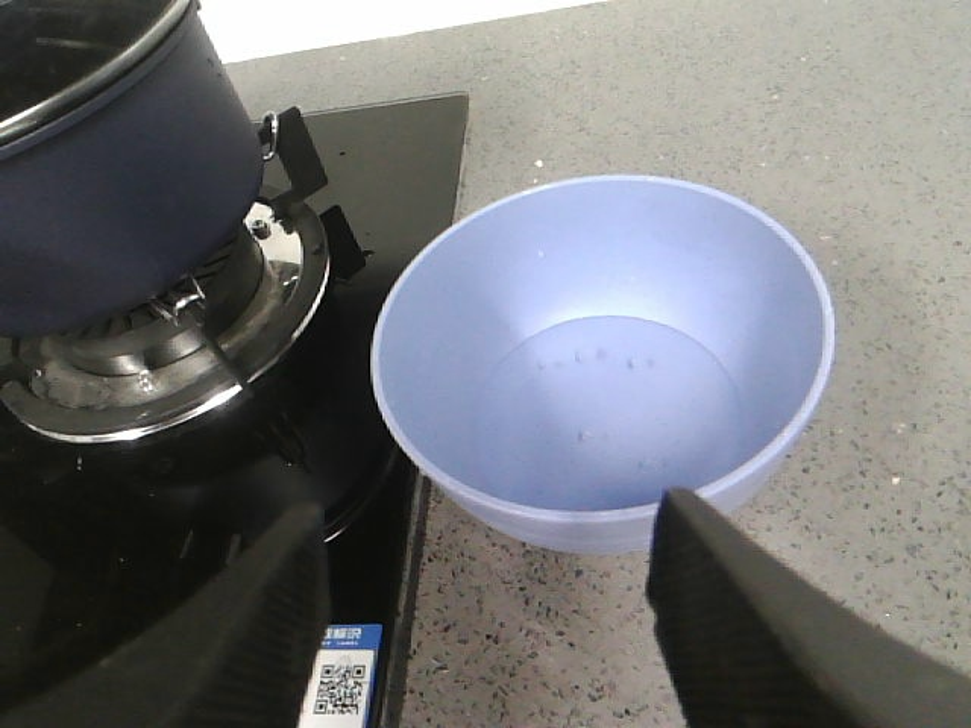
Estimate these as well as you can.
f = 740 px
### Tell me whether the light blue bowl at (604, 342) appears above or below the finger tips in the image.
above

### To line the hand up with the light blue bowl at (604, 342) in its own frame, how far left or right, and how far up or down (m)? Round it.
right: 0.05 meters and down: 0.04 meters

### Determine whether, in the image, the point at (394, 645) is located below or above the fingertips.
below

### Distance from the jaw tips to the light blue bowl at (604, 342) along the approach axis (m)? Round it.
about 0.20 meters

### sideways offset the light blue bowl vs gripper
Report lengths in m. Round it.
right: 0.05 meters

